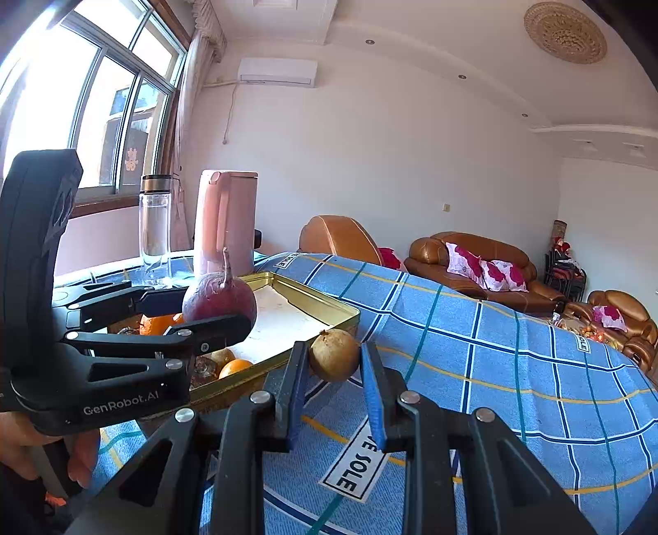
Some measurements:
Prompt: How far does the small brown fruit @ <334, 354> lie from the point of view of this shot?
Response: roughly 4.3 inches

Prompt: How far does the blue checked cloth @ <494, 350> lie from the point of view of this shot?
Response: roughly 12.3 inches

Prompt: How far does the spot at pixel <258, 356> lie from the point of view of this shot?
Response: roughly 10.8 inches

